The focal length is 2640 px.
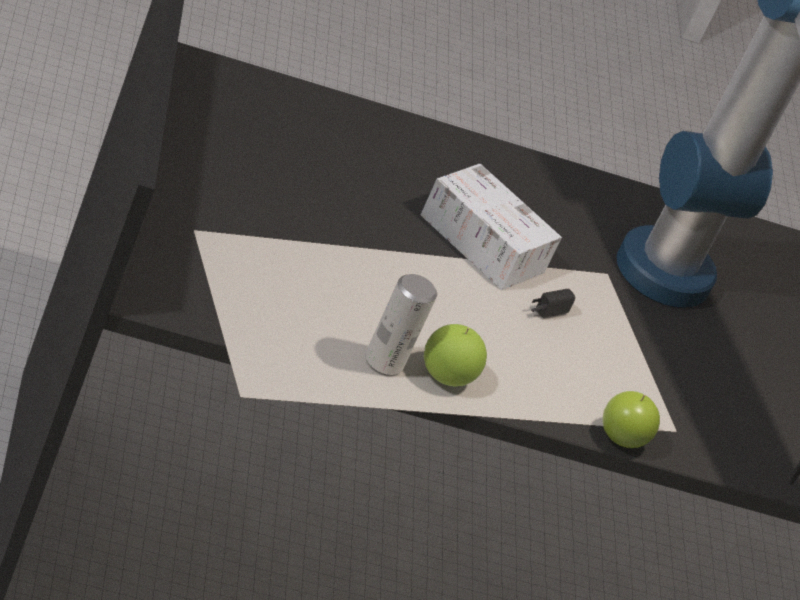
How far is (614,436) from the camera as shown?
11.161 feet

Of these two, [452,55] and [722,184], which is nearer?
[722,184]

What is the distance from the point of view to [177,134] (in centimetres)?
360.9

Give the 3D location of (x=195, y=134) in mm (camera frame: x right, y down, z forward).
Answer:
(-281, -227, 3624)

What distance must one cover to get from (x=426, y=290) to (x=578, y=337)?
34.2 cm

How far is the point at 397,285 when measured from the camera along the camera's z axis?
3.306 meters

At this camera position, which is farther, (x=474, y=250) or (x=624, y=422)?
(x=474, y=250)

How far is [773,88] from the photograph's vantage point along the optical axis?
137.83 inches

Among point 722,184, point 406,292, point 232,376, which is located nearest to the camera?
point 406,292

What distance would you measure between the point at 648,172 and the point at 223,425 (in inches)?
52.84

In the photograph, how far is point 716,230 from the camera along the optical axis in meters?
3.664

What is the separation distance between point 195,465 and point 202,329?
880mm

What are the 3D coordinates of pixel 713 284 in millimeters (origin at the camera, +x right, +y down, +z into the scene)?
(442, -22, 3722)

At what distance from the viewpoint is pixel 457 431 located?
4.448 m

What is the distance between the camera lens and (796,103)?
565.4 centimetres

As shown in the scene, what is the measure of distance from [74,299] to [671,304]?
0.830 meters

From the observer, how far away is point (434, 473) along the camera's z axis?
4.347 meters

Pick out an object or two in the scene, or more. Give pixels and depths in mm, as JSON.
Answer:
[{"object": "plug", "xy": [554, 303], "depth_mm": 3562}]
